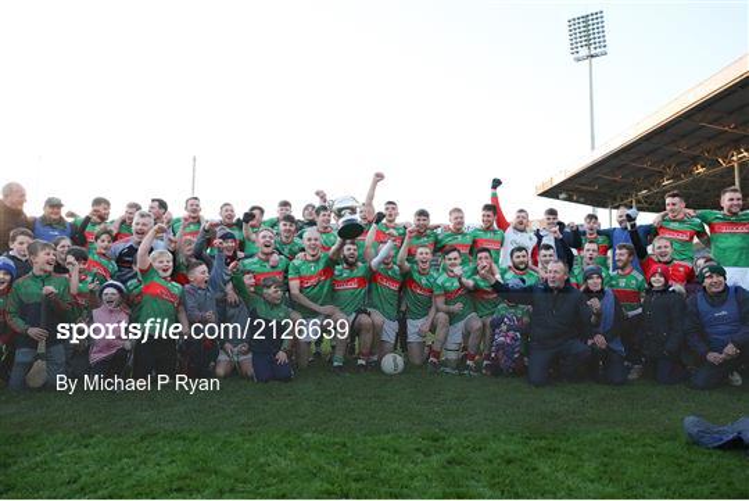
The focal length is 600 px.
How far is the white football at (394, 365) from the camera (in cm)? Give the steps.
Edge pixels: (380, 364), (405, 364)
Real span: about 27.5 cm
Span in pixels = 405 - 380 = 25 px
Distance = focal length * real span / span in pixels = 600 * 27.5 / 25 = 660.0 cm
